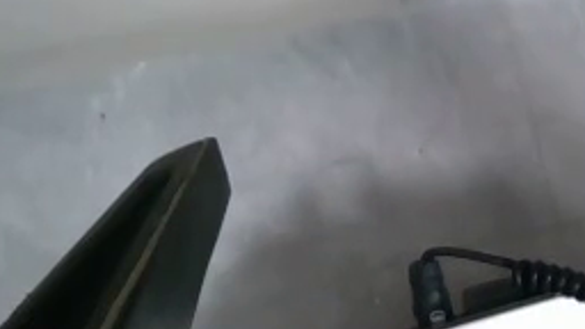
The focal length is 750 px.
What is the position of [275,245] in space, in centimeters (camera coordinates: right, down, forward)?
(-1.3, 7.8, 73.2)

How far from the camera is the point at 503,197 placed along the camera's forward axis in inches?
28.34

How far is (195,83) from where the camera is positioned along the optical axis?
29.50 inches

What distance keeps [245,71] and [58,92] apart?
0.561 feet

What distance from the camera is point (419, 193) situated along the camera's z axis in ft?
2.385

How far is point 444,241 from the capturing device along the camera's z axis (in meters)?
0.720

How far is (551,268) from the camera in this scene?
0.472 meters

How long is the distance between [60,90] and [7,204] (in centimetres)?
11.5

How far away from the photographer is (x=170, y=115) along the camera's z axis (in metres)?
0.747

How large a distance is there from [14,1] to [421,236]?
1.338ft

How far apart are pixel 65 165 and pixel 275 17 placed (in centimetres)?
27.1

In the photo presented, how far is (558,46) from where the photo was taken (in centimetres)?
73.1

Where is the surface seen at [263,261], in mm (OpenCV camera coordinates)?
(-23, 93, 731)

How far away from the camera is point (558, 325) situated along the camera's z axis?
1.530 feet

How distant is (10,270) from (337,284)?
297mm

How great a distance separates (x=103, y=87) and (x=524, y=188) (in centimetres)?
41.4

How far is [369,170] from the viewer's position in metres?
0.733

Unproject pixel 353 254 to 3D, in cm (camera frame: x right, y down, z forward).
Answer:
(6.1, 8.8, 72.6)
